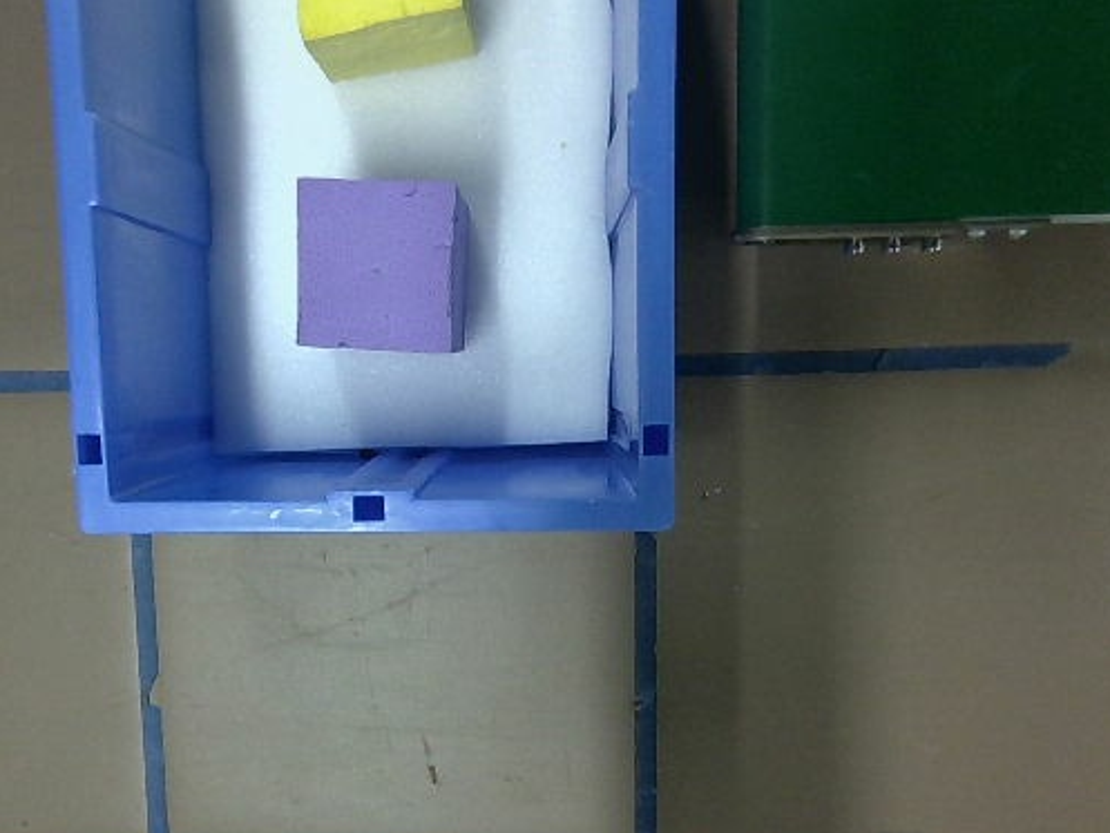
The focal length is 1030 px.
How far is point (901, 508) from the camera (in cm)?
46.4
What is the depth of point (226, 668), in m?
0.505
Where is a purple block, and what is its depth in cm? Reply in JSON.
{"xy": [383, 264], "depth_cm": 39.2}
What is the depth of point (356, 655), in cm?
49.8
